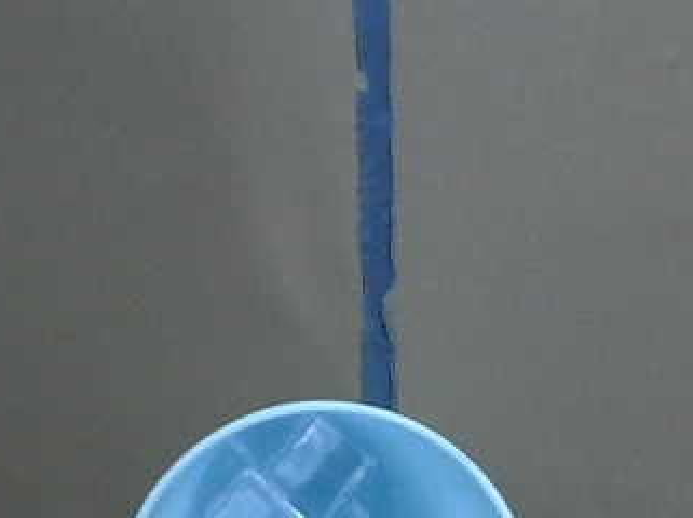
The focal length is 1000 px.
**Question:** Checking: how far is the point at (x=624, y=18) from my camera right now? No need to be exact.
**Answer:** 0.27 m

**Question:** Please compute the straight-line distance between the point at (x=624, y=18) and the point at (x=63, y=65). No need to be exact.
**Answer:** 0.15 m

**Question:** Quick check: how far is the point at (x=586, y=67) from the point at (x=642, y=7)? No need to be exact.
**Answer:** 0.02 m

**Question:** From this vantage point, how far off is the point at (x=63, y=65)? No need to be exact.
**Answer:** 0.26 m

**Question:** From the camera, how far is the point at (x=452, y=298)? No need to be exact.
**Answer:** 0.27 m

**Question:** How far into the scene is the point at (x=642, y=7), counting from the camera? No need to be exact.
**Answer:** 0.27 m

**Question:** The point at (x=586, y=67) — depth? No need to be exact.
**Answer:** 0.27 m

**Question:** Let me know the depth of the point at (x=26, y=104). No need to be exact.
**Answer:** 0.26 m

